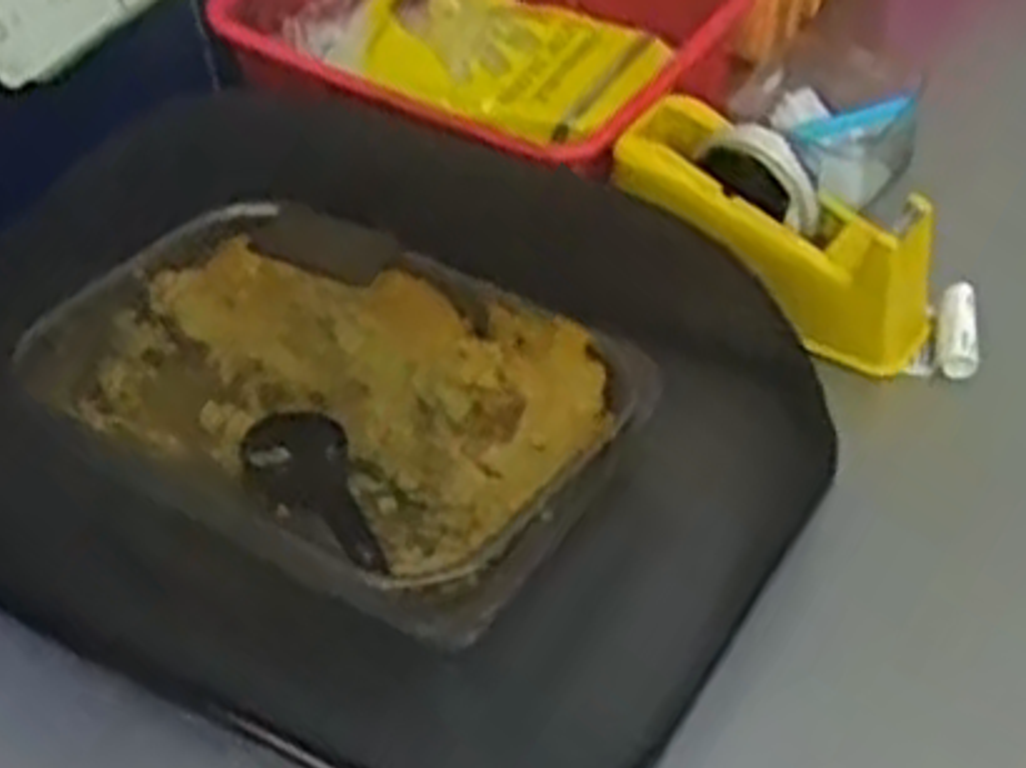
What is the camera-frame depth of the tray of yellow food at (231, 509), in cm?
83.4
